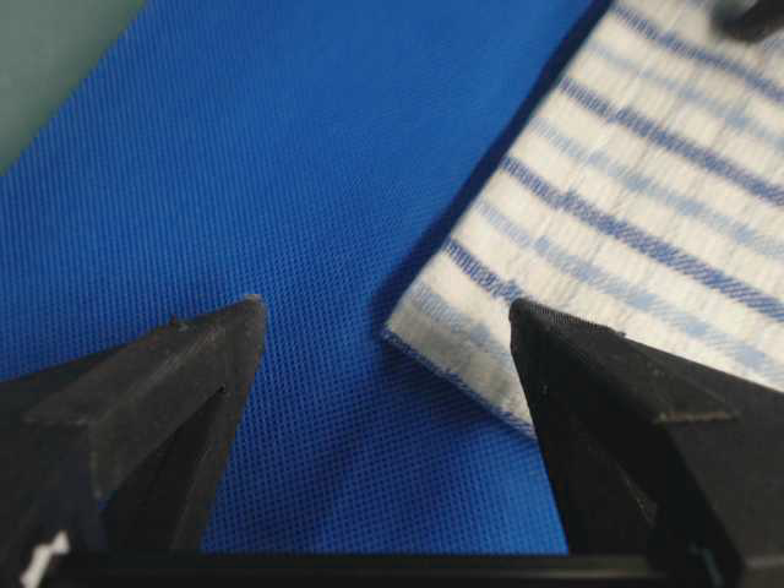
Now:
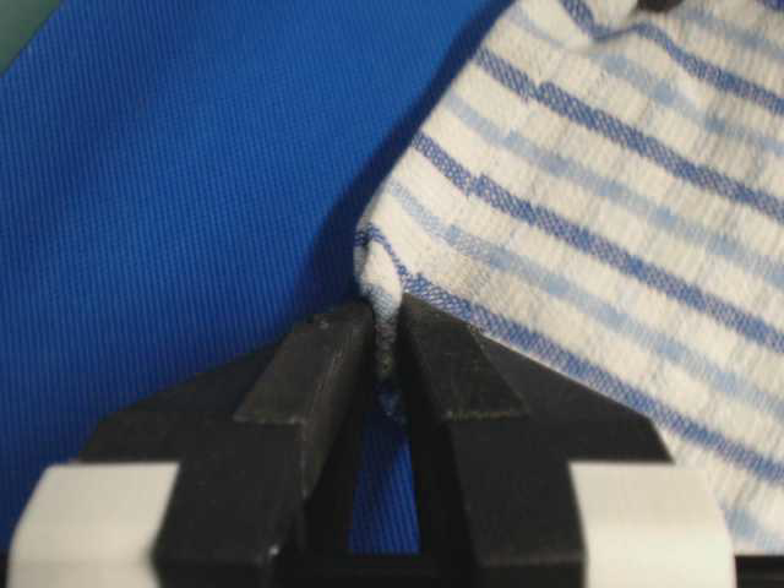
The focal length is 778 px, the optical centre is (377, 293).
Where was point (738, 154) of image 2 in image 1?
out of view
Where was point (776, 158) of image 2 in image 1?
out of view
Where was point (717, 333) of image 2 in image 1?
[771, 332]
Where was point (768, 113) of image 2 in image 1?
out of view
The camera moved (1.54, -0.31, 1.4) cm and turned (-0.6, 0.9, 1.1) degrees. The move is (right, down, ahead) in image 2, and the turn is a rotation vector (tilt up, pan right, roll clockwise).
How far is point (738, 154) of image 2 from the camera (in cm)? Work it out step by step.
Match in image 1: out of view, so can't triangulate
Depth ≈ 17.1 cm
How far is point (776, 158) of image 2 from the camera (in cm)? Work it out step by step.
Match in image 1: out of view, so can't triangulate
Depth ≈ 16.9 cm
